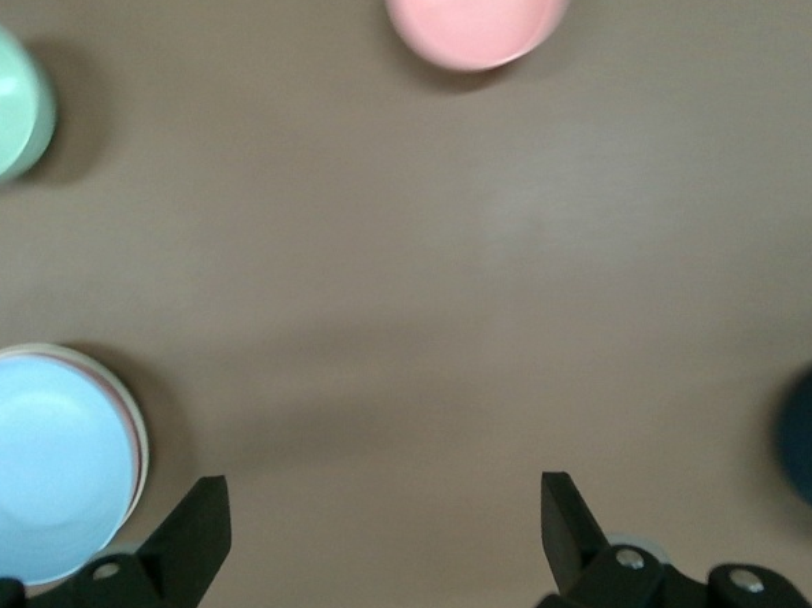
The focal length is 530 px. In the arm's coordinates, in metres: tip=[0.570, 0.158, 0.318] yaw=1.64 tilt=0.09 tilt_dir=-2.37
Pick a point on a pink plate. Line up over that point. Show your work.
Pink plate: at (470, 15)
Where the gripper would land: (427, 340)
Offset right in the image ≈ 0.043 m
Offset up in the image ≈ 0.285 m
Image right, in the arm's axes = (cos(yaw), sin(yaw)) = (cos(1.64), sin(1.64)) = (-0.069, 0.998)
Image up, in the arm's axes = (-sin(yaw), cos(yaw)) = (-0.998, -0.069)
Move = offset right * image right + offset up * image up = 0.043 * (-0.069, 0.998) + 0.285 * (-0.998, -0.069) = (-0.287, 0.023) m
Goal = tip + move = (0.570, 0.158) + (-0.287, 0.023) = (0.283, 0.181) m
Distance to move = sqrt((-0.287)^2 + 0.023^2) = 0.288 m
Lined up before moving (within 0.02 m)? 0.288 >= 0.02, so no
